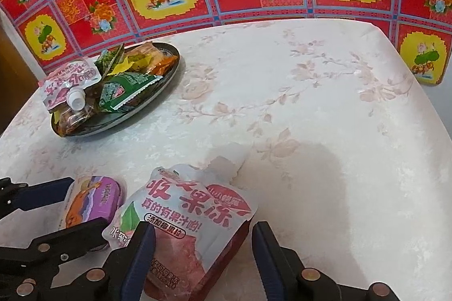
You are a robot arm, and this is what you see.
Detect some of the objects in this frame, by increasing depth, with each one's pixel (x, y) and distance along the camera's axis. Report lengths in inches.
- green snack packet: [122, 88]; 8.2 in
- yellow snack packet: [125, 65]; 8.8 in
- yellow snack packet: [141, 62]; 9.4 in
- dark oval plate: [100, 123]; 9.7 in
- green snack packet: [108, 58]; 10.8 in

